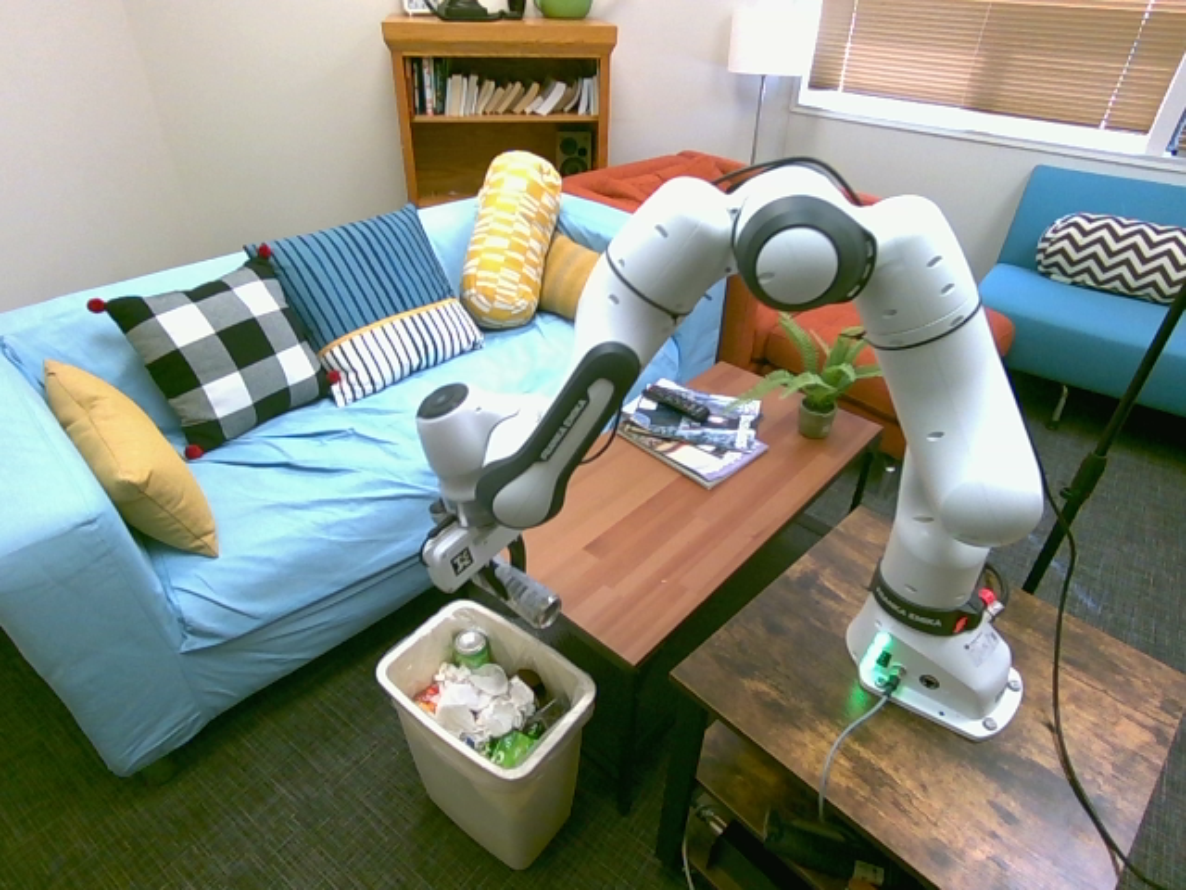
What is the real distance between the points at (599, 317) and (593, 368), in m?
0.053
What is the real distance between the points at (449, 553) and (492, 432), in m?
0.174
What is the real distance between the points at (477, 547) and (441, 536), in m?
0.056
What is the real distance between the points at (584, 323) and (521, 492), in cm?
19.5
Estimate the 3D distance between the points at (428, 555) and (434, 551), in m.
0.009
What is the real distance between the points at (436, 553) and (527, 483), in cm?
20.5
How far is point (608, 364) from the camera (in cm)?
75.3
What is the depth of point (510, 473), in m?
0.801
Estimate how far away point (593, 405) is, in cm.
77.2
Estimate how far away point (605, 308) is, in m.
0.759
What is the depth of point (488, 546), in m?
0.992
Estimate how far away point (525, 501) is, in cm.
81.0
